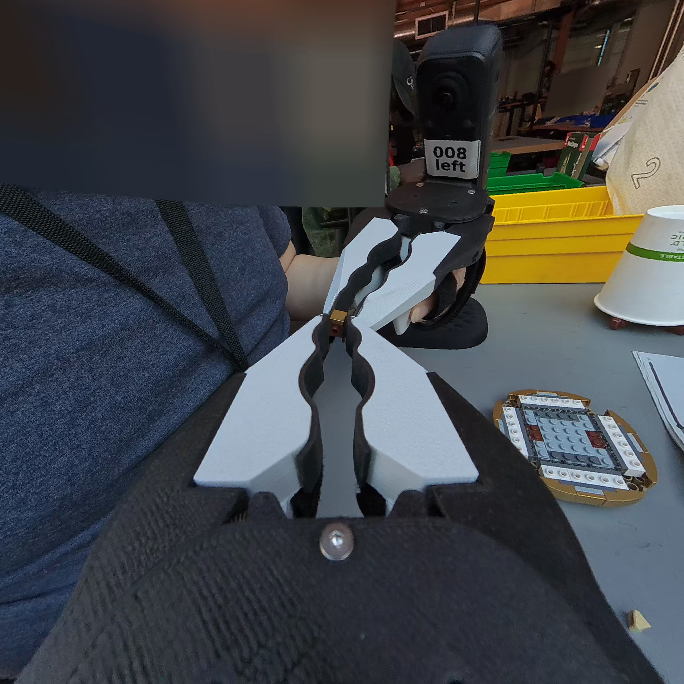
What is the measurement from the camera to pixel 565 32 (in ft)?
15.269

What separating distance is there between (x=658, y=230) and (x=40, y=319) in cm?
50.6

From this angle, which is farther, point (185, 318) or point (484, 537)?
point (185, 318)

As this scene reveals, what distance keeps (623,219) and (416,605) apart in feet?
1.764

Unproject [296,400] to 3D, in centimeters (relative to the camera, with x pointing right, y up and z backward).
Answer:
(-1.3, -1.7, -8.5)

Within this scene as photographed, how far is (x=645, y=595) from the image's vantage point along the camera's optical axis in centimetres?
16.1

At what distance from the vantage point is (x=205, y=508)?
59 mm

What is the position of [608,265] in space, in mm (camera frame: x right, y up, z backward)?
(394, 113, -425)

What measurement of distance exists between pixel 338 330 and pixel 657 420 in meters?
0.302

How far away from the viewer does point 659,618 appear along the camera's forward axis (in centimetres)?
15.3

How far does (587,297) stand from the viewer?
1.372 ft

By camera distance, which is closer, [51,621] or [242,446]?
[242,446]

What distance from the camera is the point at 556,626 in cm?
4.1

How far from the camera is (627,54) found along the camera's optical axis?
4.411 m

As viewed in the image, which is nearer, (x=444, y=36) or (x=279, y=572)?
(x=279, y=572)

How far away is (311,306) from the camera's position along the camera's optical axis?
398mm

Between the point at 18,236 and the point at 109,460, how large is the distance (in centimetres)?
11.7
